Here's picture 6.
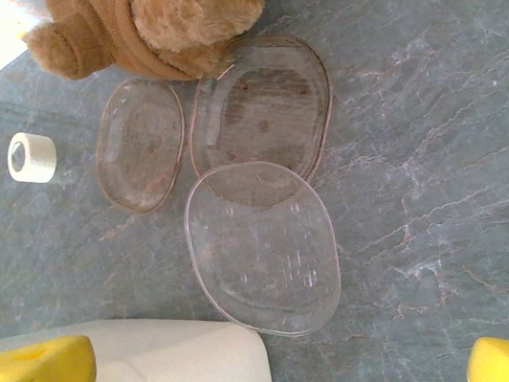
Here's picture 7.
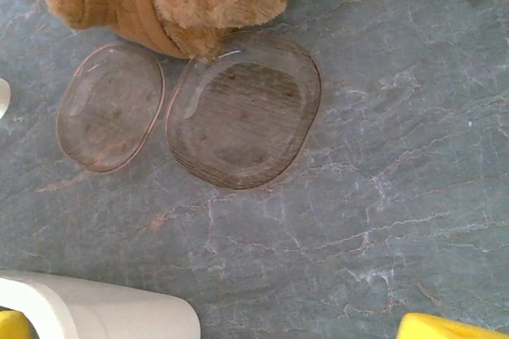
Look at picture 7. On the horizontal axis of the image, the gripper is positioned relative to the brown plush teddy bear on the right.
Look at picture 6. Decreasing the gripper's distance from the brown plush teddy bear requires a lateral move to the left.
